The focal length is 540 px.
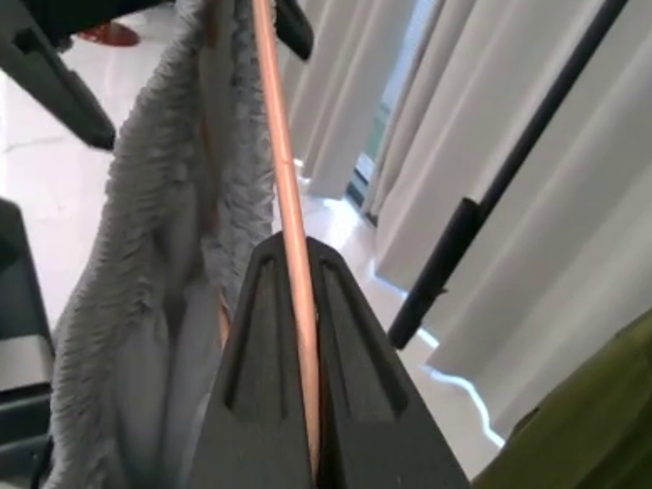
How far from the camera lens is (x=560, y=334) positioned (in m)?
1.39

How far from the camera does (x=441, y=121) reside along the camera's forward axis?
177.2 cm

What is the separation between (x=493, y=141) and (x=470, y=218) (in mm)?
836

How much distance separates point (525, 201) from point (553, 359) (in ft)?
1.32

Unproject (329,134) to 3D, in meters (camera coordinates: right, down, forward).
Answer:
(0.004, -0.420, 2.114)

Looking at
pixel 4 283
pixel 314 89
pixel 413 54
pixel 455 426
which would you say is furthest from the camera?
pixel 314 89

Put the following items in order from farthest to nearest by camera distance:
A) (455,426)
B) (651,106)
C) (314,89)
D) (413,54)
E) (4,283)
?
(314,89)
(413,54)
(455,426)
(651,106)
(4,283)

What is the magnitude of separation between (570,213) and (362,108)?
923mm

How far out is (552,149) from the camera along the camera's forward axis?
140.6 centimetres

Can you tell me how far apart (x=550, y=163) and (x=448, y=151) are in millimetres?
333

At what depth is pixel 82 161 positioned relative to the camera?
1.88 meters

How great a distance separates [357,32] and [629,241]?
1195mm

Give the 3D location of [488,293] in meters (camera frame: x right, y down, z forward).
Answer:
(0.433, 0.136, 1.535)

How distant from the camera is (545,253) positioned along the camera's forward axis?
4.699 ft

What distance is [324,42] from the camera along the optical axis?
217.9cm

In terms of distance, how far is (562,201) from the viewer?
54.40 inches

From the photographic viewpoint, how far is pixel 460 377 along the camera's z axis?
1.64m

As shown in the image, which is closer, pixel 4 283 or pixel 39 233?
pixel 4 283

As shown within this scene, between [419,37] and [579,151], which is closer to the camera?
[579,151]

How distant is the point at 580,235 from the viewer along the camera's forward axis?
4.466ft

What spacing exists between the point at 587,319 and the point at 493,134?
1.822 feet

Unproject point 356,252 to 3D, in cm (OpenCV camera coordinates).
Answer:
(10.2, 2.9, 201.9)
